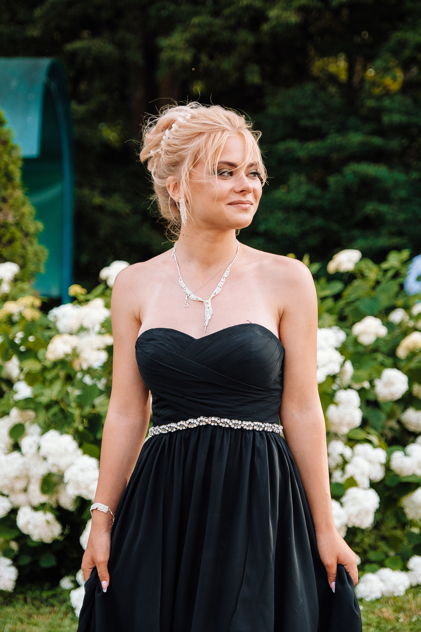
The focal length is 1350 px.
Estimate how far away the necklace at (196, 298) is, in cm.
266.0
